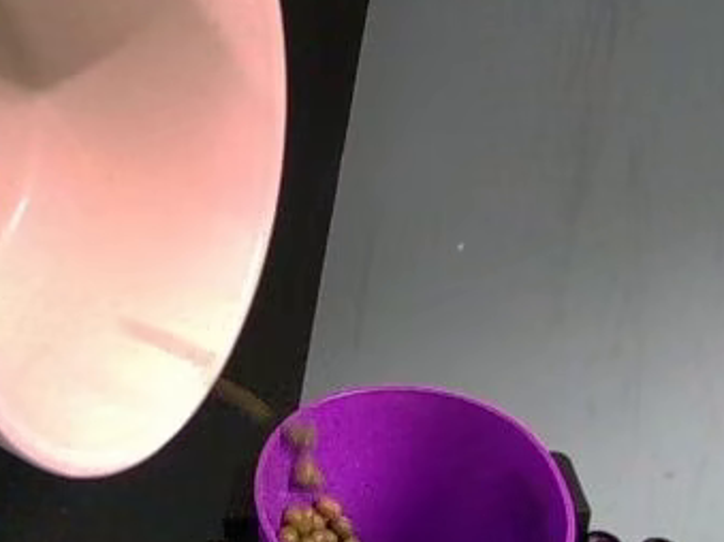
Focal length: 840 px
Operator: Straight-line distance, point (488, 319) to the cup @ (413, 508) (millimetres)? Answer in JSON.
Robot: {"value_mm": 641}
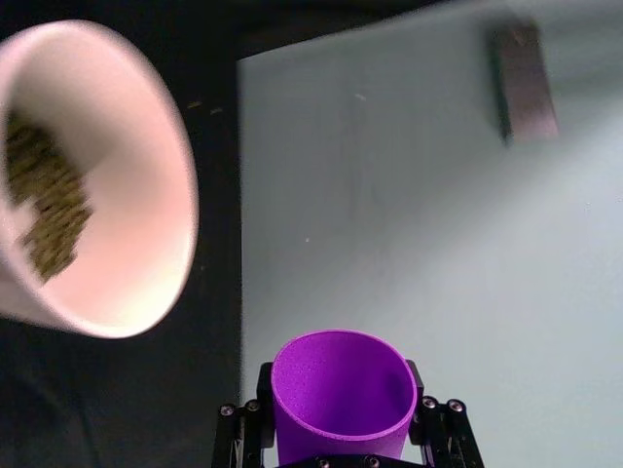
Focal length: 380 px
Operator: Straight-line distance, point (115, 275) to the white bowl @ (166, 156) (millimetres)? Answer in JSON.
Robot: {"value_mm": 75}
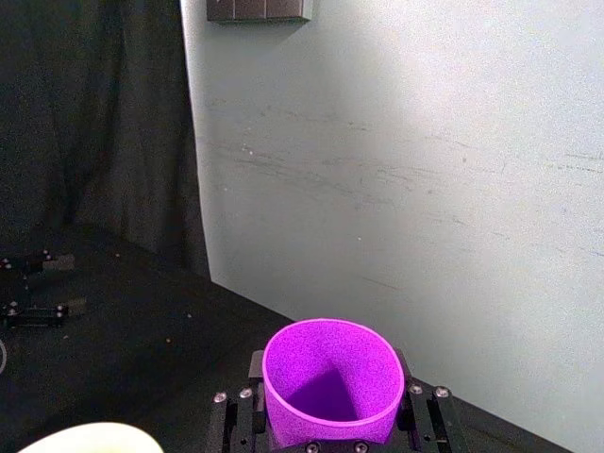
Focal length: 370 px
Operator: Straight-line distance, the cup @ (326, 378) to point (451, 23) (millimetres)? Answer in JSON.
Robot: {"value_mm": 651}
